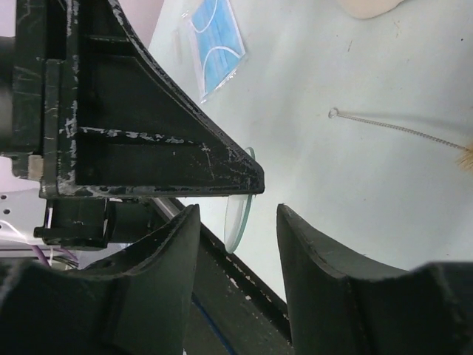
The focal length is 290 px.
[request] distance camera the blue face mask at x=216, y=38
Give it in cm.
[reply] approximately 41.9 cm
